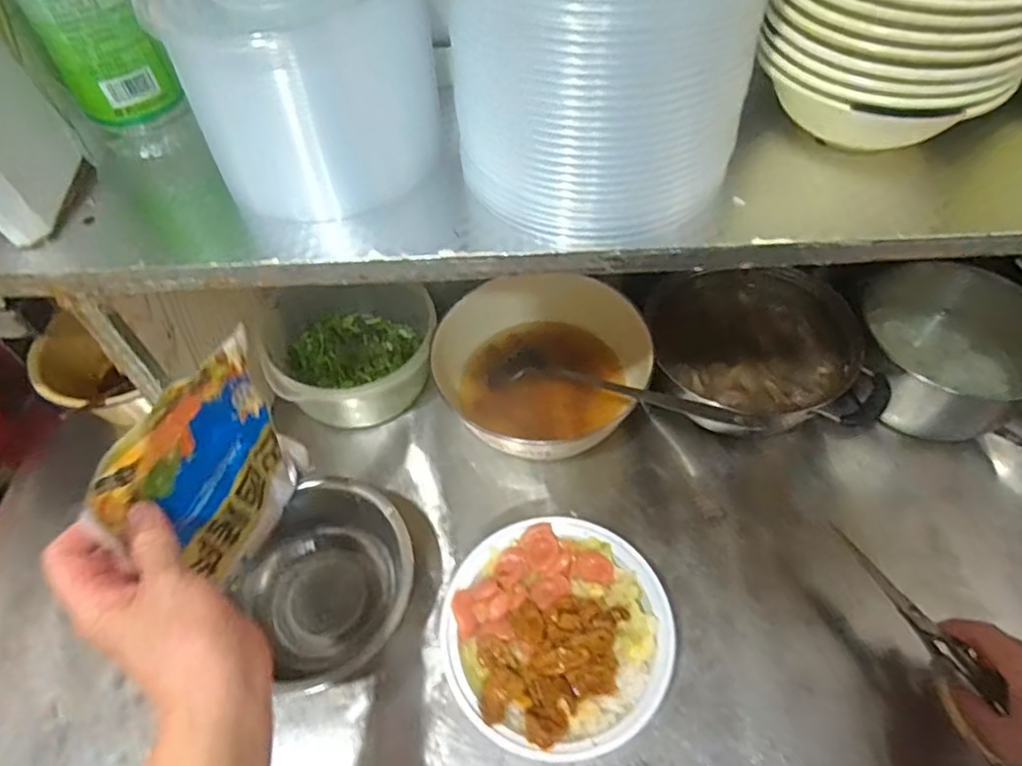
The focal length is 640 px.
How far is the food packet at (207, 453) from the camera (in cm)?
38.8
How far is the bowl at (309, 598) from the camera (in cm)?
52.1
